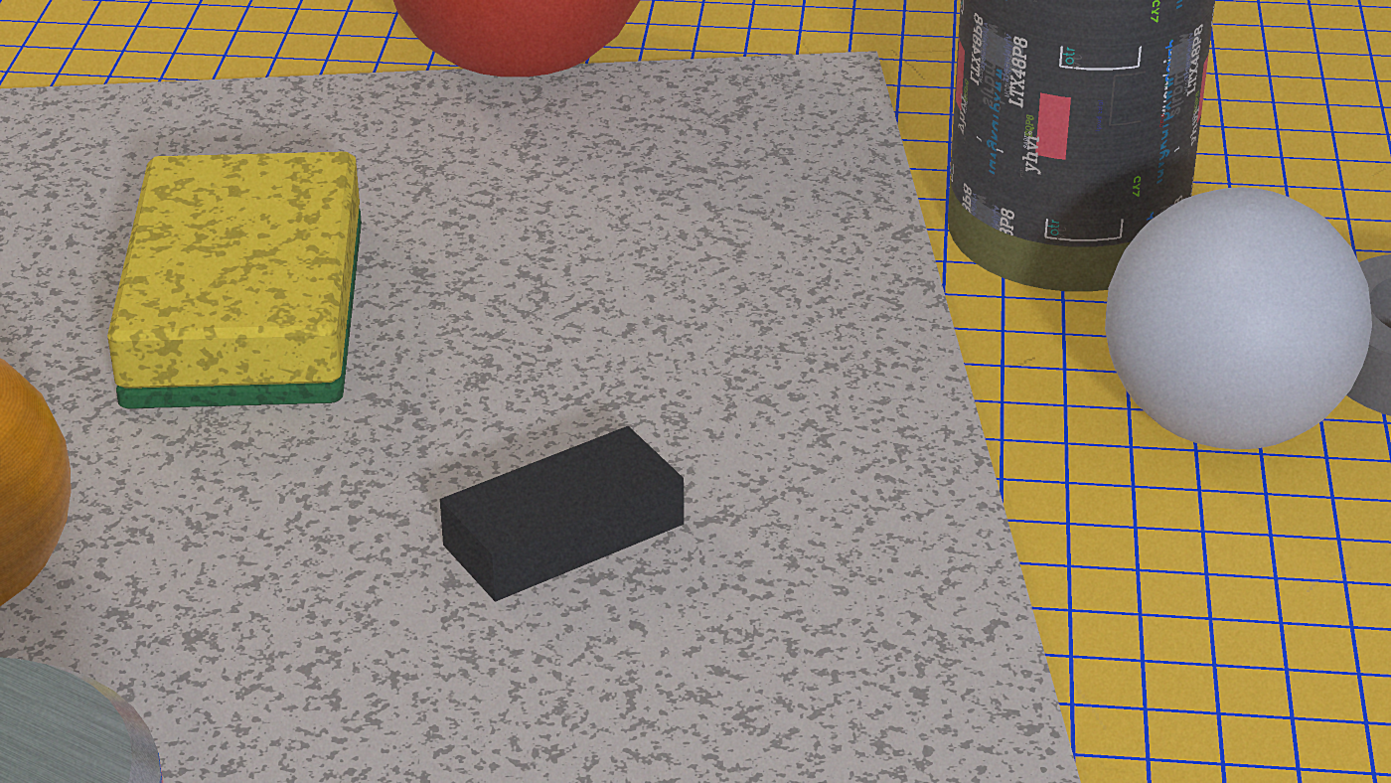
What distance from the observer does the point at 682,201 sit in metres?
0.800

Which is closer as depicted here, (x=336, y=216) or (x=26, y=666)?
(x=26, y=666)

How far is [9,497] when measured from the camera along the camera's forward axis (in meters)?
0.617

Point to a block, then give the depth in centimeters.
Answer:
(561, 513), 65.8 centimeters

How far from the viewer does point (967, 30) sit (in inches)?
29.32

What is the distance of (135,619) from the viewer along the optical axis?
64.9 centimetres

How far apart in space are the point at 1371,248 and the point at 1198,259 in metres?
0.134

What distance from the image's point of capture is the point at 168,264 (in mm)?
729

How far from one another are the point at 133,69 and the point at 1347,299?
1.320 ft

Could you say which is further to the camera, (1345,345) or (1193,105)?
(1193,105)

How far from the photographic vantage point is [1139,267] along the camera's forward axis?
68.0cm

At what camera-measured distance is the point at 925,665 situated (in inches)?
24.99

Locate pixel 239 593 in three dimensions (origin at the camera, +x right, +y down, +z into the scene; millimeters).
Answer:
(-110, 49, 657)

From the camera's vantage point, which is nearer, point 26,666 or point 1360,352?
point 26,666

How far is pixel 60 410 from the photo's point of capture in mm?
717

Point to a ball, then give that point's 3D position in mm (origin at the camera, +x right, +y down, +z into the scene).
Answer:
(1238,318), at (132, -18, 662)

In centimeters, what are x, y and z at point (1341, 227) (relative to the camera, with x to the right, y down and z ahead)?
(18.8, -4.8, 79.1)

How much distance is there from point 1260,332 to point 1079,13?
0.106 meters
